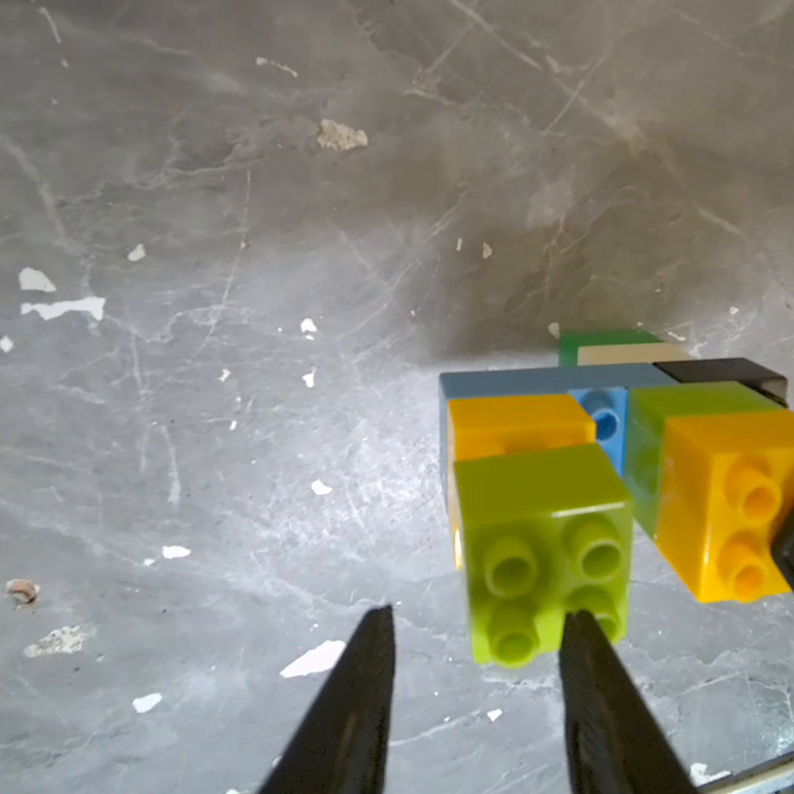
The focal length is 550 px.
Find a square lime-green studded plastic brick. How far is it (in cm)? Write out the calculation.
Location: (544, 505)
Endpoints: (466, 564), (632, 547)
Apparent size = √((632 - 466)² + (564 - 547)²) = 167 px
Physical size ≈ 3.1 cm
Distance = focal length × physical size / apparent size = 550 × 3.1 / 167 = 10.2 cm
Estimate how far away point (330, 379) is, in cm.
18.8
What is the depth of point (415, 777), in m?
0.231
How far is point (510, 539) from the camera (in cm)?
9.9
